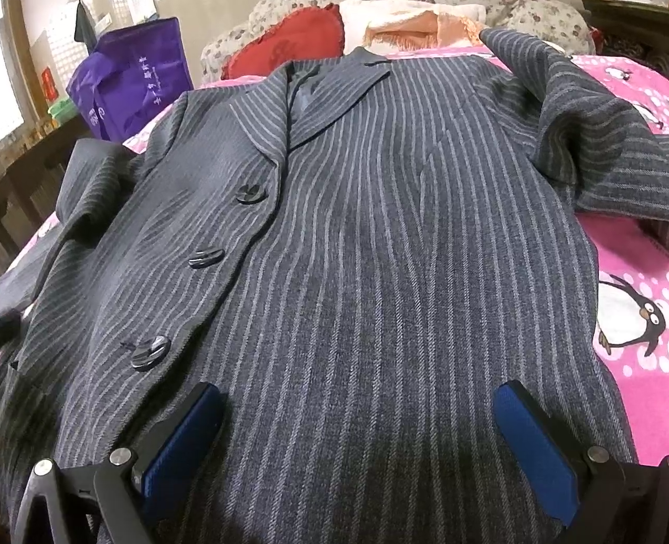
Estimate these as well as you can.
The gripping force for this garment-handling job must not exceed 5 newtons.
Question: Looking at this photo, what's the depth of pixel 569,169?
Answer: 141 millimetres

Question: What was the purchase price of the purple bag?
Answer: The price of the purple bag cannot be determined from the photograph.

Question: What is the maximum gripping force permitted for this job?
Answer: 5 newtons.

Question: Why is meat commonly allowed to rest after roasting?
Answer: Resting allows the juices to redistribute, so that less liquid is lost when the meat is carved.

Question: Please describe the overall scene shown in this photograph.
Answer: A grey pinstriped jacket with dark buttons is spread out on a pink cover decorated with penguins. Behind it are a red cushion and other folded or patterned fabrics, with a purple bag to the left. The two jaws of a gripper, with blue inner pads, are visible at the bottom of the view.

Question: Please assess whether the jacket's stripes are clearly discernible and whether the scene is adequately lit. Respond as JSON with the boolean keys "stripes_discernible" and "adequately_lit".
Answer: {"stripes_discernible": true, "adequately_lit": true}

